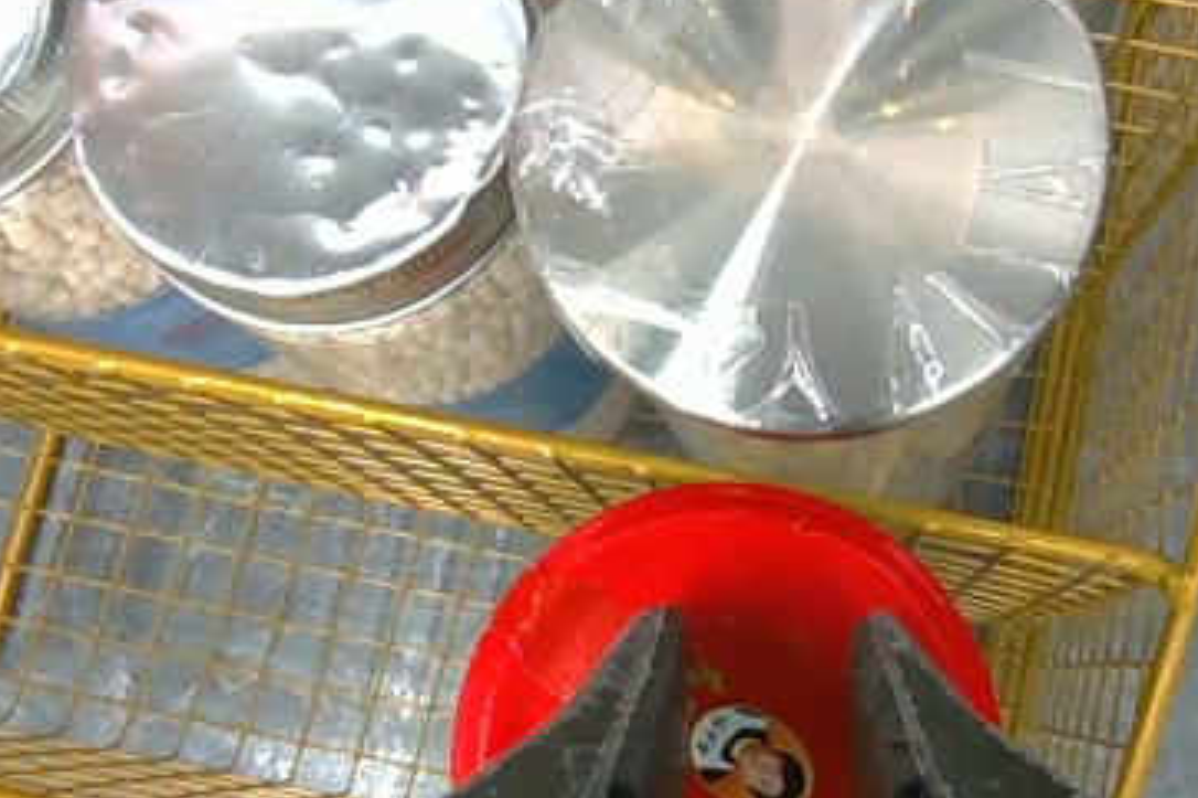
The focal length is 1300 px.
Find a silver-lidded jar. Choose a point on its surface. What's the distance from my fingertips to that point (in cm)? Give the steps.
Where the fingertips would meet: at (762, 644), depth ≈ 14.9 cm
Silver-lidded jar: at (306, 28), depth ≈ 15.5 cm
Ahead = object depth - fingertip depth = 15.5 - 14.9 = 0.6 cm
Right of the fingertips ≈ -5.5 cm
Down from the fingertips ≈ -7.3 cm
Straight-line distance = sqrt(ahead^2 + right^2 + down^2) = sqrt(0.6^2 + (-5.5)^2 + (-7.3)^2) = 9.2 cm
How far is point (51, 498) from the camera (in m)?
0.334
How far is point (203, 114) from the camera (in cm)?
15.3
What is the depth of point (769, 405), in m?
0.143
